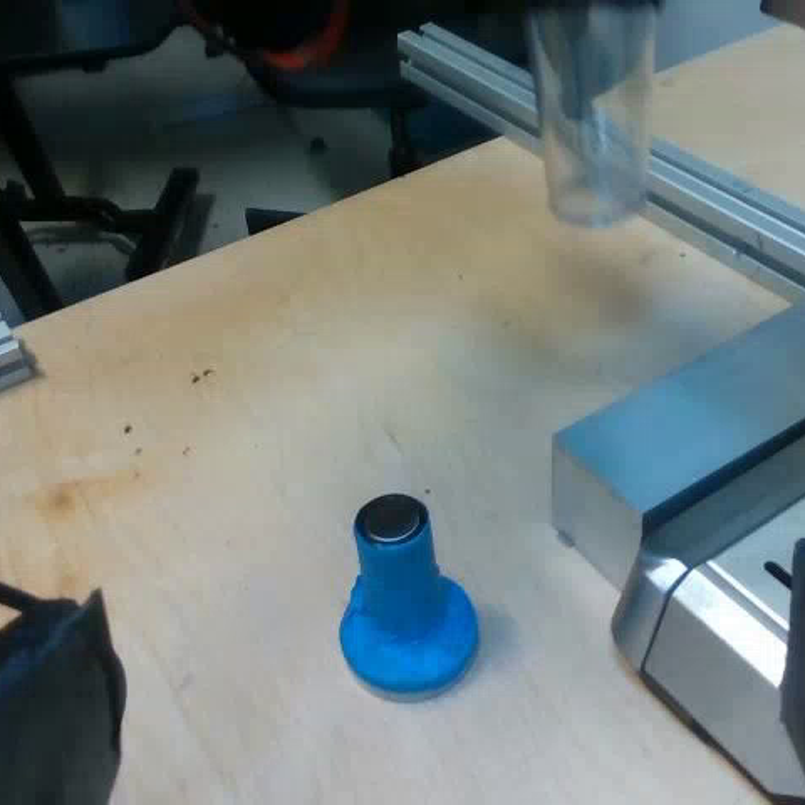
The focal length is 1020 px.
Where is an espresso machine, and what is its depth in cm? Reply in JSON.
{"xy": [747, 451], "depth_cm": 37.1}
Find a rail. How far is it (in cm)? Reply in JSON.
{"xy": [747, 195], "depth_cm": 53.3}
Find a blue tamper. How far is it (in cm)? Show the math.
Position in the image: (405, 597)
Endpoints: (351, 595), (467, 595)
Size in pixels = 467 - 351 = 116 px
True size ≈ 4.3 cm
Depth = focal length × true size / size in pixels = 1020 × 4.3 / 116 = 37.8 cm
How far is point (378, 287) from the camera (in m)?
0.553
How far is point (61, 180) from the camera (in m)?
2.150
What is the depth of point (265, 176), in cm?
209.5
